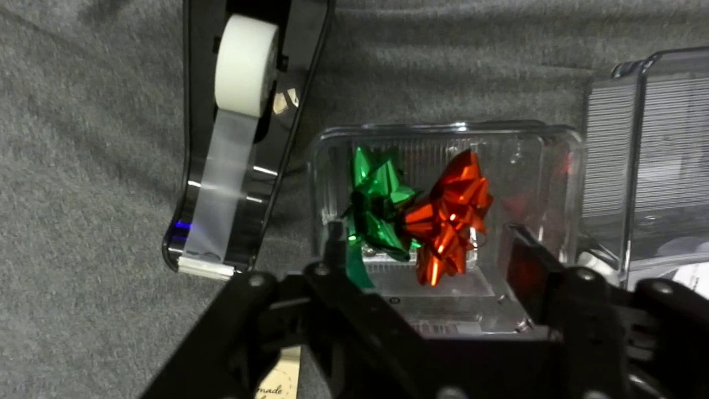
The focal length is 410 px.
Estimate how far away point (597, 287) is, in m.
0.11
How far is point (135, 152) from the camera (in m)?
0.24
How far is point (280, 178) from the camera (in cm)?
20.4
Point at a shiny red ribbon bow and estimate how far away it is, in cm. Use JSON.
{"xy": [441, 219], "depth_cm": 18.4}
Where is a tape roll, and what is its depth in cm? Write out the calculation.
Location: (245, 76)
Edges: (217, 59), (276, 72)
Size in the image = √((276 - 217)² + (72 - 59)²) = 60 px
Actual size ≈ 2.6 cm
Depth = focal length × actual size / size in the image = 410 × 2.6 / 60 = 17.8 cm
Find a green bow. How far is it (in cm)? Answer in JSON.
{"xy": [380, 195], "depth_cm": 18.5}
